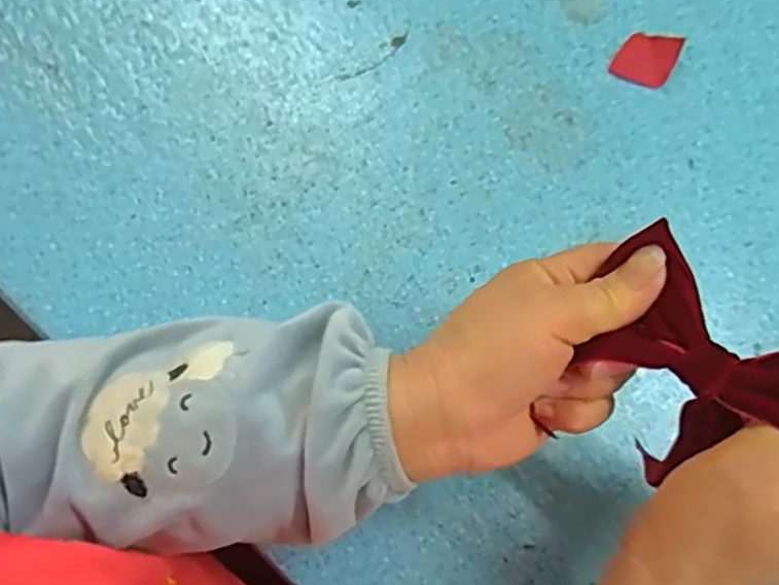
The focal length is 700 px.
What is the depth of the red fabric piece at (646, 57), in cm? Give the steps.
Edges: (620, 47), (674, 68)
True size ≈ 3.5 cm
Size in the image = √((674 - 620)² + (68 - 47)²) = 58 px
Depth = focal length × true size / size in the image = 700 × 3.5 / 58 = 42.2 cm
